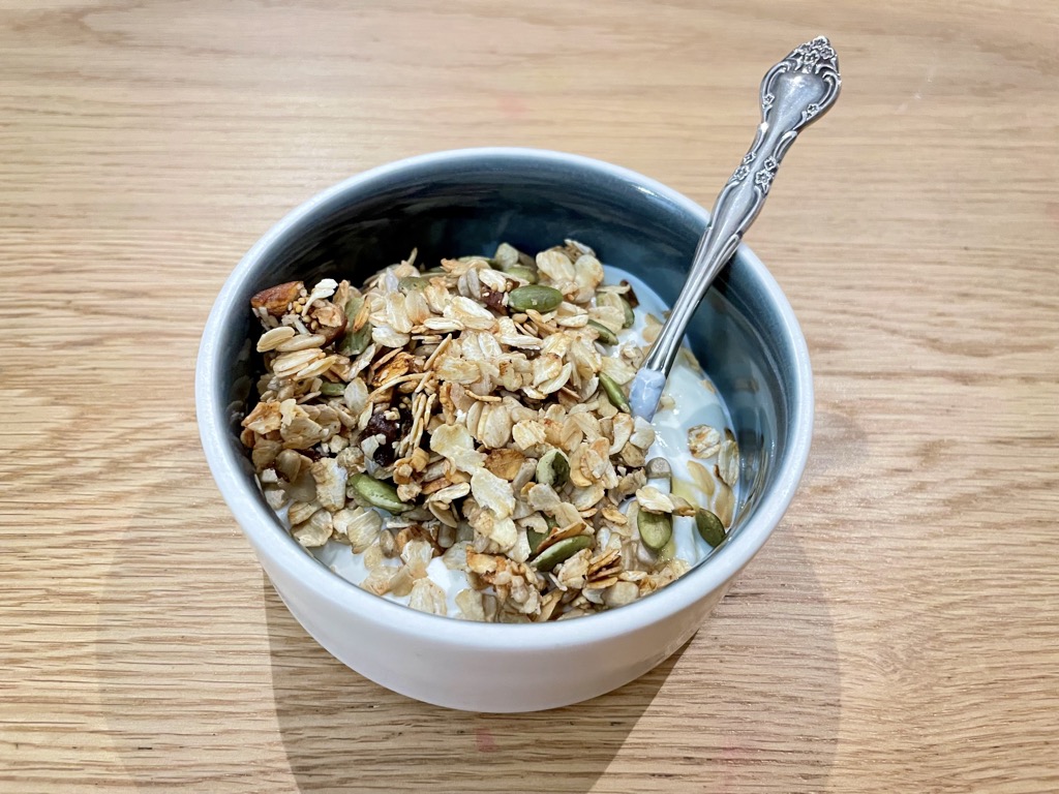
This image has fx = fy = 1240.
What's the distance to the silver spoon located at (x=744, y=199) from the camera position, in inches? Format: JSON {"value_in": 10.6}
